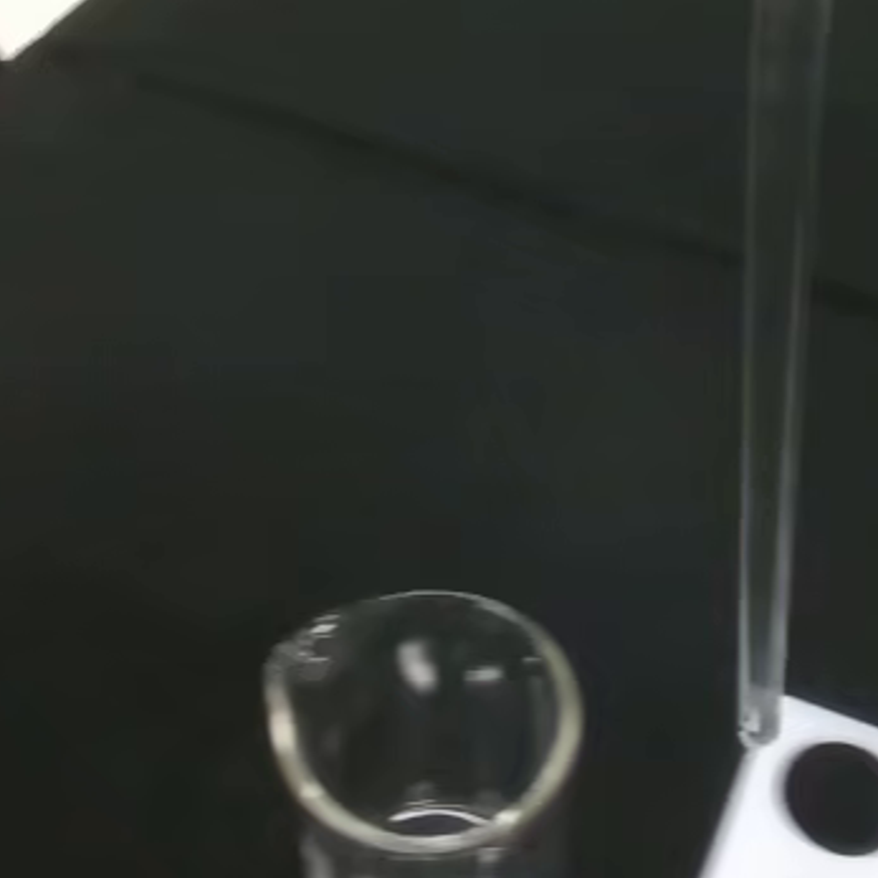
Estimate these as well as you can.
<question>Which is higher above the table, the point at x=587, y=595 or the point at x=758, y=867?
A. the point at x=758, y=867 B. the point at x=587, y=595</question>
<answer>A</answer>
